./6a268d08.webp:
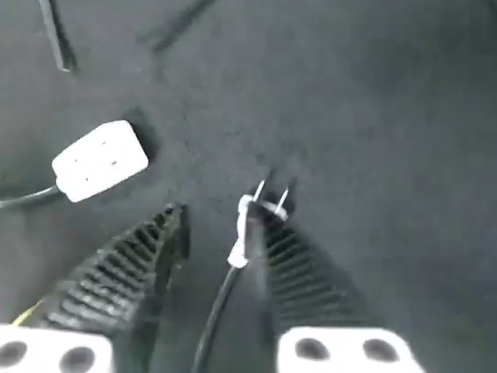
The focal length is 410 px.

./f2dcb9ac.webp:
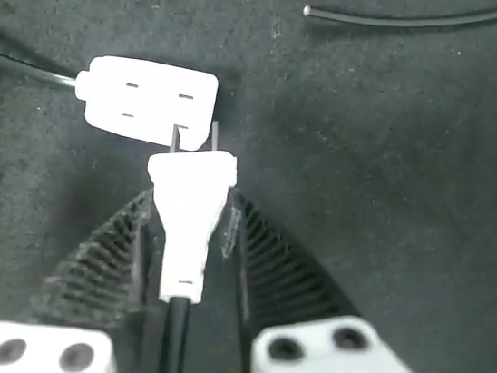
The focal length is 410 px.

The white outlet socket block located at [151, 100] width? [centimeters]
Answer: about 3.1 centimeters
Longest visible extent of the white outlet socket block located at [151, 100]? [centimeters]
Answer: about 5.7 centimeters
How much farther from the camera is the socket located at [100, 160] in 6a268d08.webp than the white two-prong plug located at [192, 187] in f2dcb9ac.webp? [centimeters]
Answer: 11.5 centimeters
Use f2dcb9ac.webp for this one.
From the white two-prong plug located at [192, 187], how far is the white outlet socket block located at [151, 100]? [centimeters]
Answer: about 5.7 centimeters
